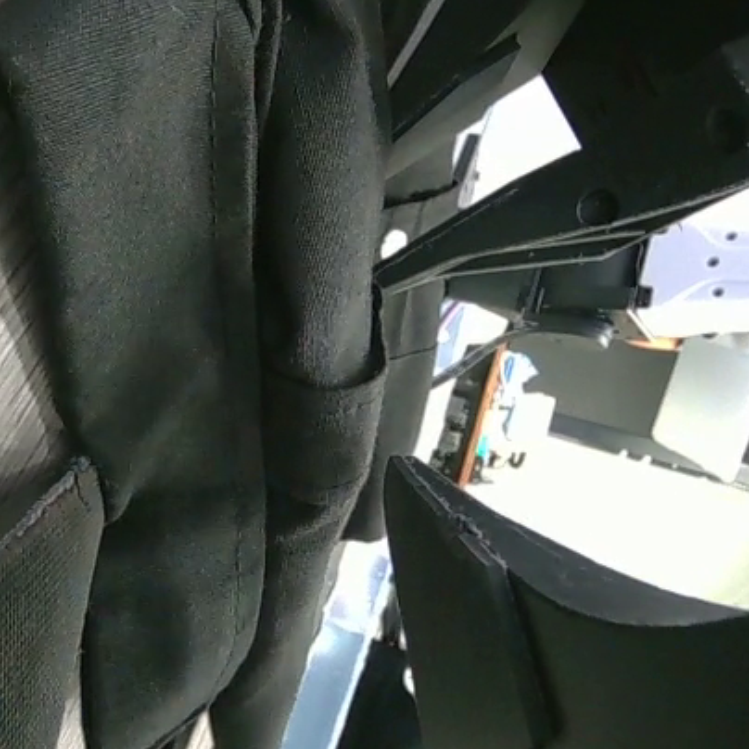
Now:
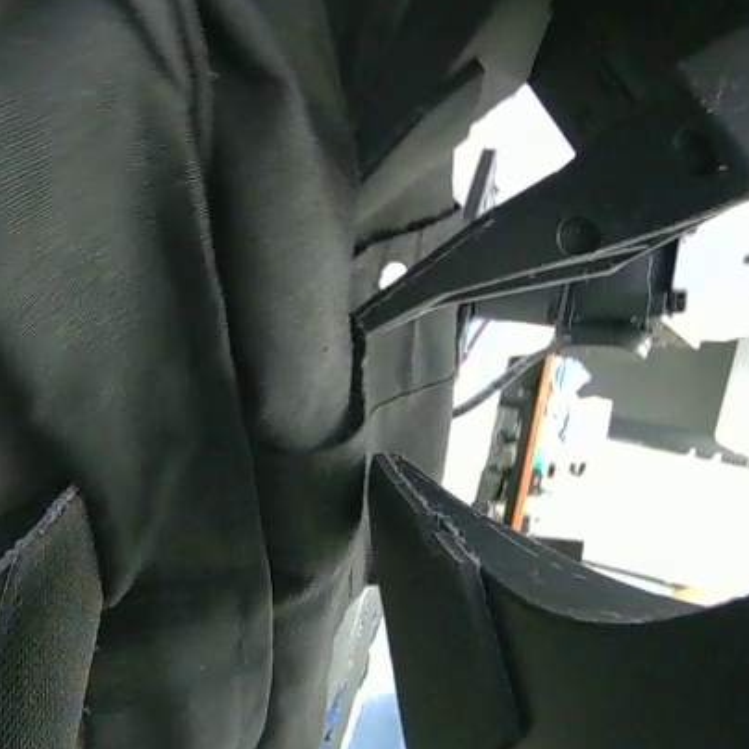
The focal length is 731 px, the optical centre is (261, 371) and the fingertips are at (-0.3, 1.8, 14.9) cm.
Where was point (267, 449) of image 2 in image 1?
[294, 381]
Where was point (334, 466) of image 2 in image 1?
[357, 405]
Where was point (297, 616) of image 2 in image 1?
[302, 545]
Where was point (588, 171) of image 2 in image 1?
[616, 146]
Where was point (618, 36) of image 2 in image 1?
[648, 29]
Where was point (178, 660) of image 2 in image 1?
[179, 564]
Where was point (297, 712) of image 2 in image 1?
[290, 638]
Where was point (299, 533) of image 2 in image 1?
[316, 466]
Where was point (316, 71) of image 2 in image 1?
[369, 30]
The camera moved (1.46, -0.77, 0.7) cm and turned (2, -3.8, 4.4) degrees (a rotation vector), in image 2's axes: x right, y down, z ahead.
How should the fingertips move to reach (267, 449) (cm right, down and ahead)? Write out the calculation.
Same point in image 1: (294, 381)
Lens distortion: small
Without the rotation = (294, 381) rotated by (-2, 3.8, -4.4) degrees = (344, 402)
Shift in x = 344 - 267 = 77 px
Pixels from centre = 344 - 261 = 83 px
Depth = (focal length × move right - pixels from centre × move ahead) / shift = (731 × 1.46 - 83 × 0.7) / 77 = (1067.26 - 58.1) / 77 = 1009.16 / 77 = 13.1 cm
Right of the camera = (x - centre x) × depth / focal length = (267 - 261) × 13.1 / 731 = 0.1 cm
Down from the camera = (y - centre y) × depth / focal length = (449 - 371) × 13.1 / 731 = 1.4 cm
From the fingertips = (right, down, depth) - fingertips = (0.1, 1.4, 13.1) - (-0.3, 1.8, 14.9) = (0.4, -0.4, -1.8) cm
Would closing now pinch that exact spot? maybe
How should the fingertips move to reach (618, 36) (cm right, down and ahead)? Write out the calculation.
Same point in image 1: (648, 29)
Lens distortion: small
Without the rotation = (648, 29) rotated by (-2, 3.8, -4.4) degrees = (678, 17)
Shift in x = 678 - 618 = 60 px
Pixels from centre = 678 - 261 = 417 px
Depth = (focal length × move right - pixels from centre × move ahead) / shift = (731 × 1.46 - 417 × 0.7) / 60 = (1067.26 - 291.9) / 60 = 775.36 / 60 = 12.9 cm
Right of the camera = (x - centre x) × depth / focal length = (618 - 261) × 12.9 / 731 = 6.3 cm
Down from the camera = (y - centre y) × depth / focal length = (36 - 371) × 12.9 / 731 = -5.9 cm
From the fingertips = (right, down, depth) - fingertips = (6.3, -5.9, 12.9) - (-0.3, 1.8, 14.9) = (6.6, -7.7, -2.0) cm
Would closing now pinch that exact spot? no
